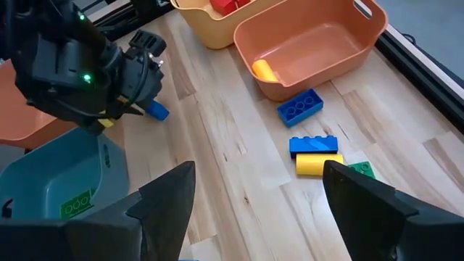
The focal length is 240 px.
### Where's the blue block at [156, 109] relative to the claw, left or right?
left

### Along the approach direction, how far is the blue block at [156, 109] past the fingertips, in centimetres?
32.7 centimetres

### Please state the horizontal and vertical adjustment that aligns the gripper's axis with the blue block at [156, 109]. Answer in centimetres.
left: 15.6 centimetres and down: 5.9 centimetres

